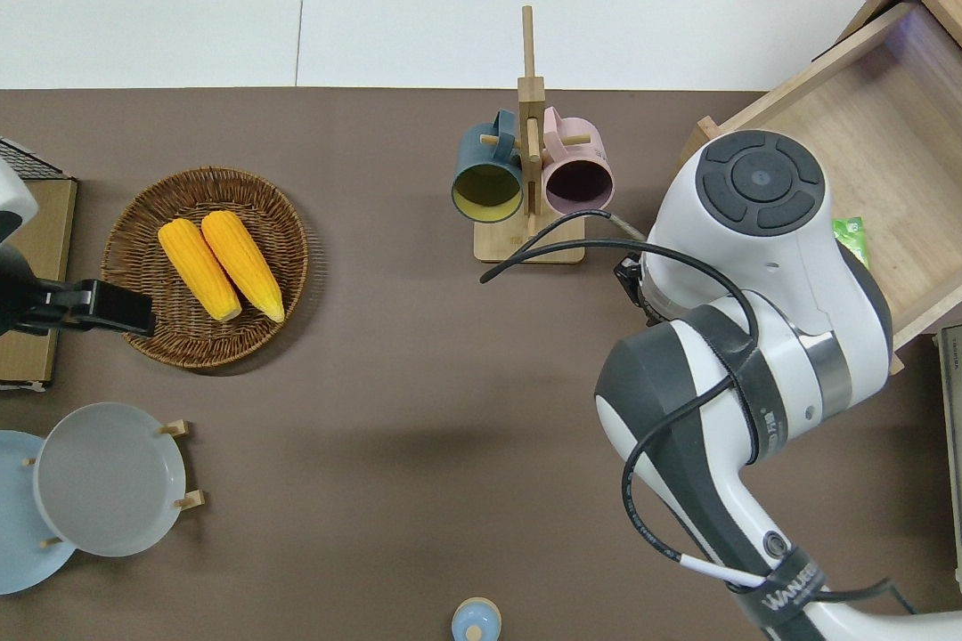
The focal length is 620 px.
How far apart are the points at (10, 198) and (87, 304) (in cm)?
10.0
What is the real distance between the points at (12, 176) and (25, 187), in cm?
0.8
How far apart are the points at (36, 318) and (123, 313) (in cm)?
5.3
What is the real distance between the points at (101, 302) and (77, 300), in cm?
1.4
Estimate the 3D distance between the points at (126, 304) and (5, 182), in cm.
12.7
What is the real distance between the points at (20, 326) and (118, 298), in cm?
6.2
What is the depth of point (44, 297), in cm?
42.5
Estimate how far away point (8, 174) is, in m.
0.358
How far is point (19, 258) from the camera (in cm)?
41.3
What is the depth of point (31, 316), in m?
0.438
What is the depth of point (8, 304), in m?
0.399
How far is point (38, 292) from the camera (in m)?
0.420
